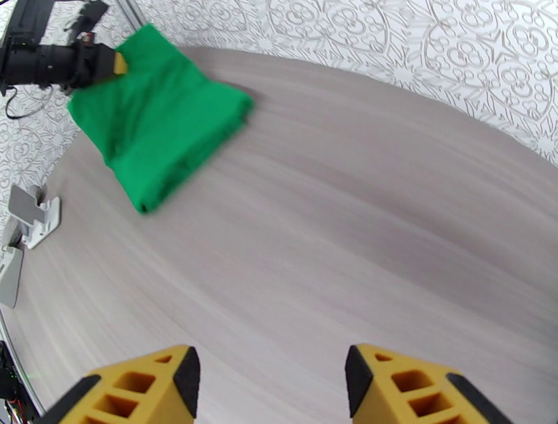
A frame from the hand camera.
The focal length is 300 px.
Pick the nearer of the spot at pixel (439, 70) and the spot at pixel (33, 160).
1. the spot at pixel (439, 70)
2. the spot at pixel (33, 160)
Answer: 1
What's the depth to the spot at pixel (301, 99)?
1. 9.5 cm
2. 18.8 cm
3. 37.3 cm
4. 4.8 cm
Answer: 3
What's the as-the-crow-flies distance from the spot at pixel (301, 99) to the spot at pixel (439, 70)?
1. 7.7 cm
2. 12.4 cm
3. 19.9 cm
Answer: 3
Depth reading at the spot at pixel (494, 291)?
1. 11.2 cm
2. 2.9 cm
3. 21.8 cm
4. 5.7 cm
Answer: 3
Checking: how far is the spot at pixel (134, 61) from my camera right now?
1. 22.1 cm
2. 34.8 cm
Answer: 2
